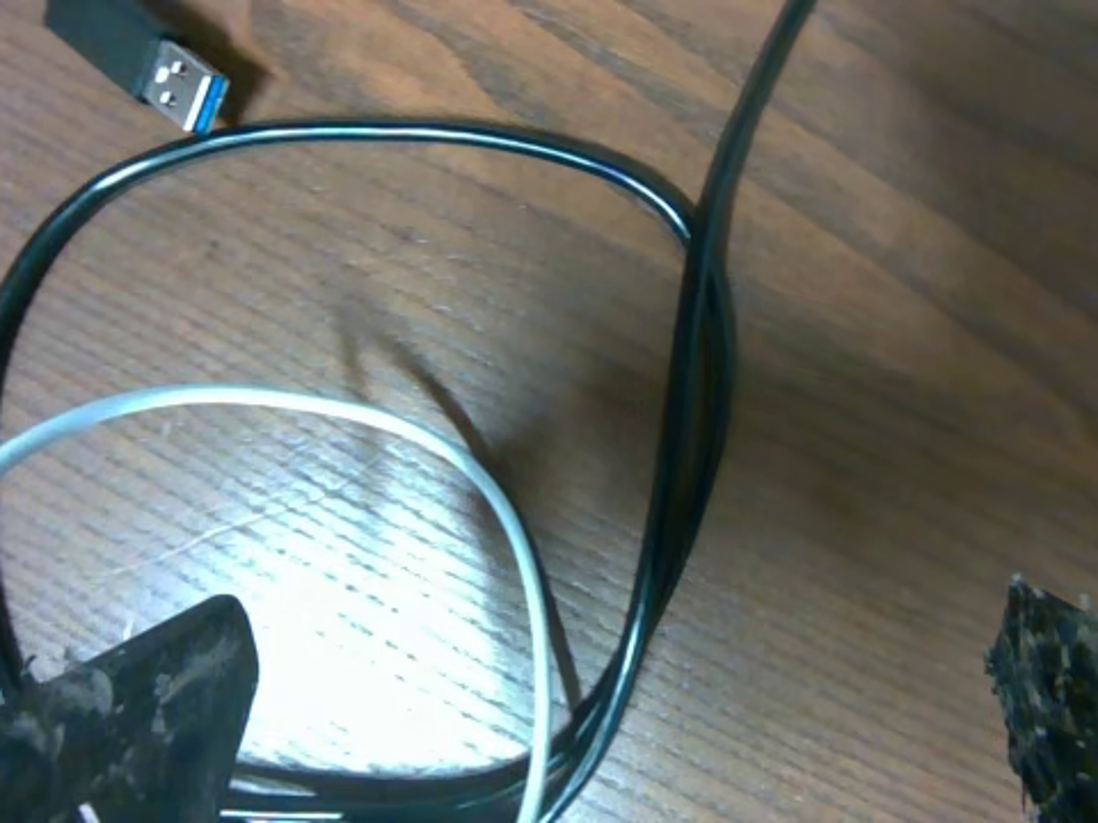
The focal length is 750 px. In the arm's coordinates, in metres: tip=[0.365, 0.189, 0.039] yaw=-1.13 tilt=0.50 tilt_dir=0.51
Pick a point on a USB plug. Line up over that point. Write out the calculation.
USB plug: at (184, 101)
Going straight down, the gripper lands at: (620, 609)
Error right in the image ≈ -0.080 m
Error up in the image ≈ 0.092 m
Image right, in the arm's axes = (cos(yaw), sin(yaw)) = (cos(-1.13), sin(-1.13)) = (0.427, -0.904)
Image up, in the arm's axes = (-sin(yaw), cos(yaw)) = (0.904, 0.427)
Move = error right · image right + error up · image up = -0.080 · (0.427, -0.904) + 0.092 · (0.904, 0.427) = (0.049, 0.112) m
New position = tip + move = (0.365, 0.189) + (0.049, 0.112) = (0.414, 0.301) m
Distance to move = √(0.049² + 0.112²) = 0.122 m
Lined up before the move (within 0.02 m)? 0.122 ≥ 0.02, so no
